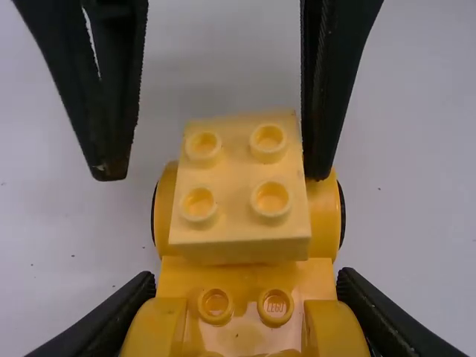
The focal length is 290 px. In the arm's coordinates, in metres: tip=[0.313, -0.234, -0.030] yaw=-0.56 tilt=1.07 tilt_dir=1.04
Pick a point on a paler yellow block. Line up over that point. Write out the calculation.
Paler yellow block: pixel (242, 190)
Where the gripper would land: (245, 286)
Gap right in the image ≈ 0.002 m
Gap up in the image ≈ 0.012 m
Image right, in the arm's axes = (cos(yaw), sin(yaw)) = (cos(-0.56), sin(-0.56)) = (0.847, -0.531)
Image up, in the arm's axes = (-sin(yaw), cos(yaw)) = (0.531, 0.847)
Move = gap right × image right + gap up × image up = 0.002 × (0.847, -0.531) + 0.012 × (0.531, 0.847) = (0.008, 0.009) m
Target = tip + move = (0.313, -0.234) + (0.008, 0.009) = (0.321, -0.225) m
Distance to move = √(0.008² + 0.009²) = 0.012 m
Lined up already (within 0.02 m)? 0.012 < 0.02, so yes
